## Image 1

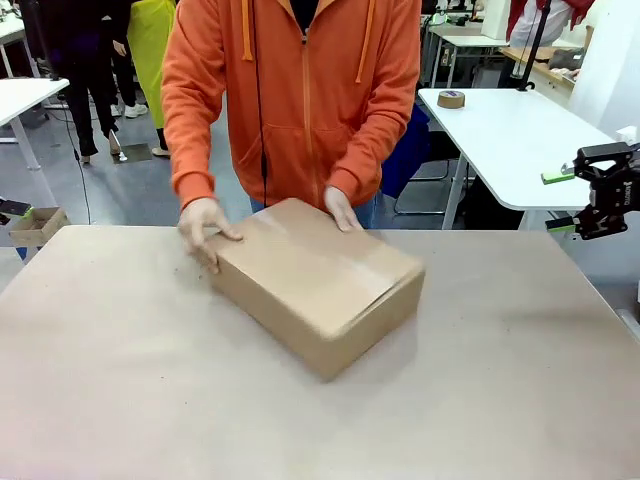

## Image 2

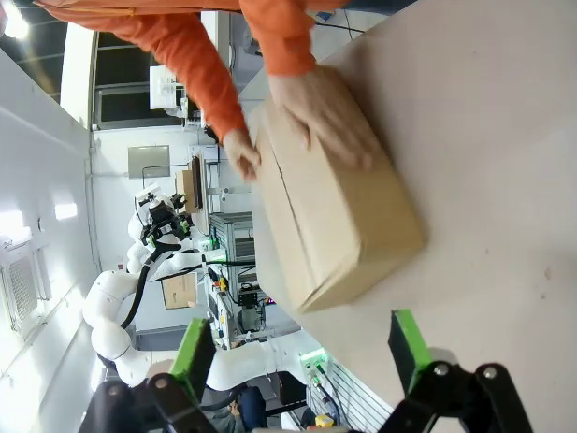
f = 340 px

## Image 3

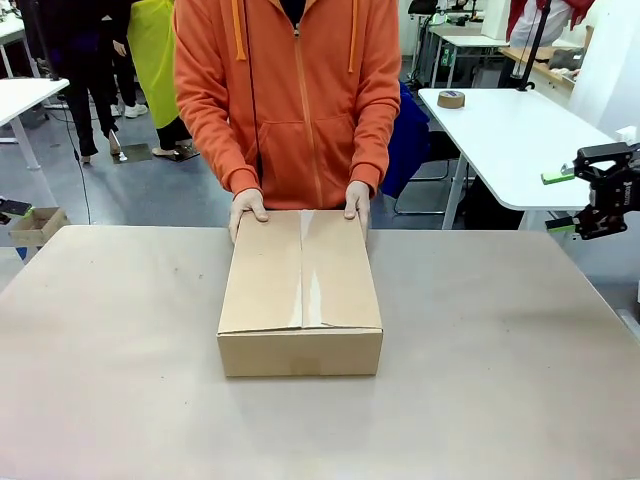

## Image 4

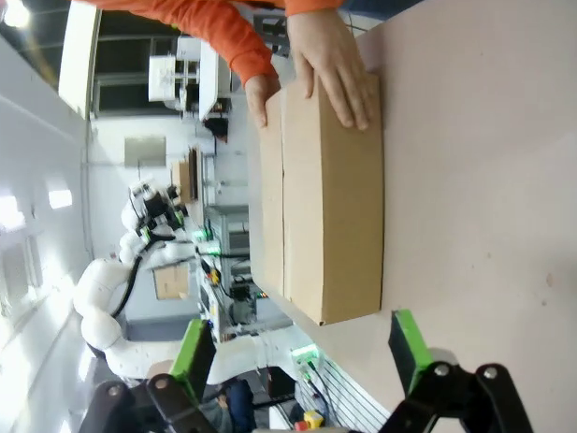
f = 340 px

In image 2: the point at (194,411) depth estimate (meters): 0.080
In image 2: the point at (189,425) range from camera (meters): 0.075
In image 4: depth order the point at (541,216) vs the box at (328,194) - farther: box at (328,194)
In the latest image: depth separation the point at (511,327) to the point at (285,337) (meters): 0.714
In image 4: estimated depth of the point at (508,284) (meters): 0.295
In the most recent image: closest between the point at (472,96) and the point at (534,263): point at (534,263)
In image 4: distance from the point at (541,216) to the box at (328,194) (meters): 0.281
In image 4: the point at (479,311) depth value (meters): 0.336
